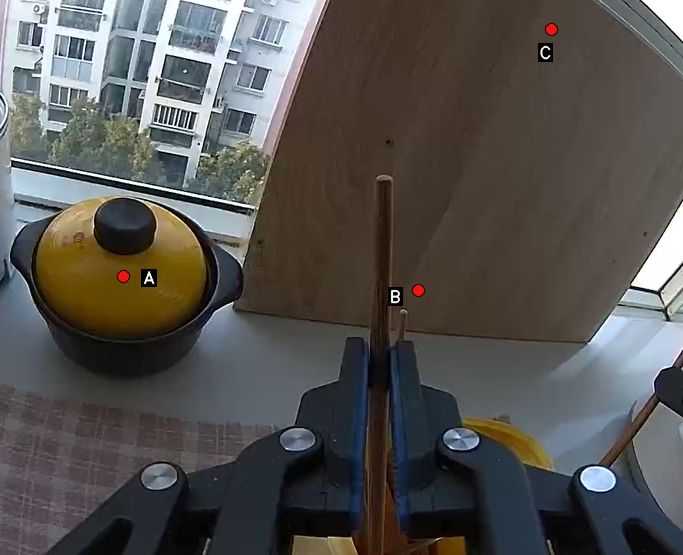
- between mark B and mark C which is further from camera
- mark B
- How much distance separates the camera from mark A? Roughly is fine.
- 12 inches
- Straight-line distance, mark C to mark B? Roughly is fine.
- 12 inches
